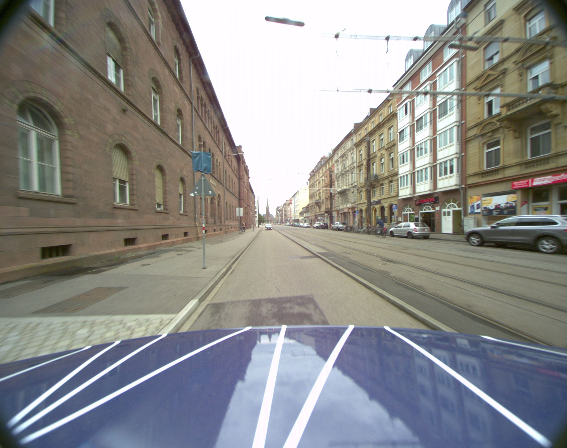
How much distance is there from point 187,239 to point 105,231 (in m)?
7.63

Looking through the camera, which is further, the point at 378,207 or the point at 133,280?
the point at 378,207

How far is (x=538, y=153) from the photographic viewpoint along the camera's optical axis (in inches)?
527

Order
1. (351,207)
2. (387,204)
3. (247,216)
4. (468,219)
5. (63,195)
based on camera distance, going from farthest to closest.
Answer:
(247,216)
(351,207)
(387,204)
(468,219)
(63,195)

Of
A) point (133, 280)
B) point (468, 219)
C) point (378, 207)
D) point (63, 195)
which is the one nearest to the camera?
point (133, 280)

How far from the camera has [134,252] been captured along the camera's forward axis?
9.18m

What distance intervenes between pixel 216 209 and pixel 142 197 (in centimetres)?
1513

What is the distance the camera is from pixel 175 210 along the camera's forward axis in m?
13.8

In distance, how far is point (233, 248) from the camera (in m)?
13.2

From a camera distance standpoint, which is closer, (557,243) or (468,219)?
(557,243)

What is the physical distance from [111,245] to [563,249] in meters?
18.4

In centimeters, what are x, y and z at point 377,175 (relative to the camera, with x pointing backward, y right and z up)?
(-3028, 1418, 768)

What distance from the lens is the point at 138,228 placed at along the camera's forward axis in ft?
31.9

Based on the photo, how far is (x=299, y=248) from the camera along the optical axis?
1256 cm

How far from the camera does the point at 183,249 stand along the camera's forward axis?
39.3ft

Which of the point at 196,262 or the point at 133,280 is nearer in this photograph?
the point at 133,280

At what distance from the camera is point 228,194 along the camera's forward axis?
3331 cm

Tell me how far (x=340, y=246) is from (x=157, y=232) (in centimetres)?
1094

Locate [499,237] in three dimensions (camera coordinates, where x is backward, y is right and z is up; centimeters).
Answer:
(-1039, 1122, -60)

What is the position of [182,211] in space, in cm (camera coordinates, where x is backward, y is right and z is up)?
(-1574, -811, 118)

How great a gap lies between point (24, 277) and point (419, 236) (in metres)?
21.1

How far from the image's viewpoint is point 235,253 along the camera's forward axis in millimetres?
11040

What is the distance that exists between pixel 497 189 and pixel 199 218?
949 inches
